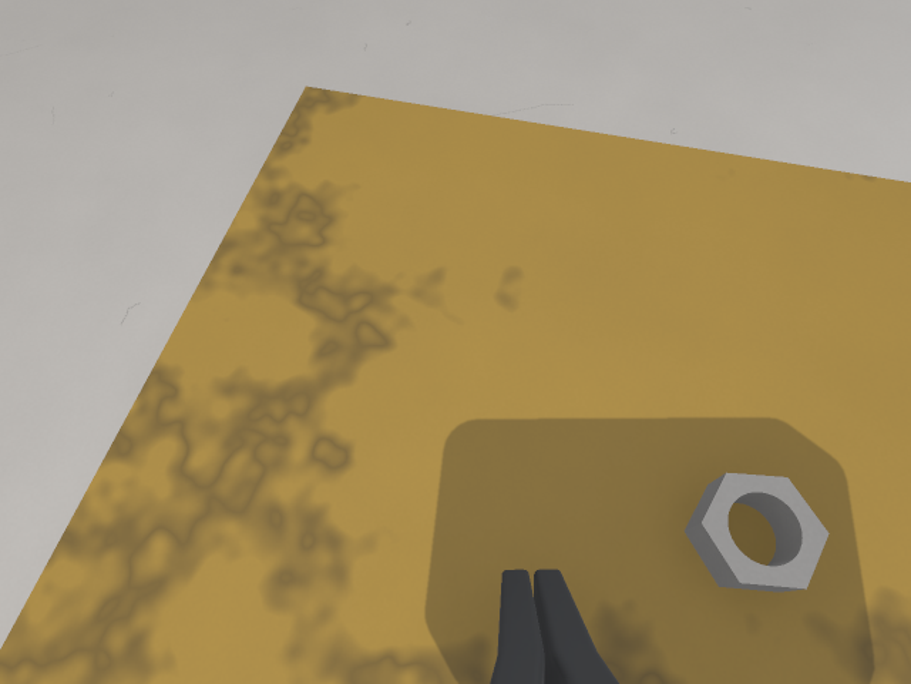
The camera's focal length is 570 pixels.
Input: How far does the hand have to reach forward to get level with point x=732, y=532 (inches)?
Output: The fingertips would come level with point x=732, y=532 after a forward move of 0.5 in.
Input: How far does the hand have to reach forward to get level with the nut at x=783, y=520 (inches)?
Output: The fingertips would come level with the nut at x=783, y=520 after a forward move of 0.4 in.
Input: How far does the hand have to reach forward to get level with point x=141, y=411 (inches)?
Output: The fingertips would come level with point x=141, y=411 after a forward move of 1.3 in.
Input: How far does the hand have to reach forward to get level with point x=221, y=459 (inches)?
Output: The fingertips would come level with point x=221, y=459 after a forward move of 1.0 in.
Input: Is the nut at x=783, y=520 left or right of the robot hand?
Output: To center on the nut at x=783, y=520, the arm must translate right.
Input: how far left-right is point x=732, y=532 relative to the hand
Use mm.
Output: The lateral move that lines the hand up with point x=732, y=532 is 41 mm to the right.
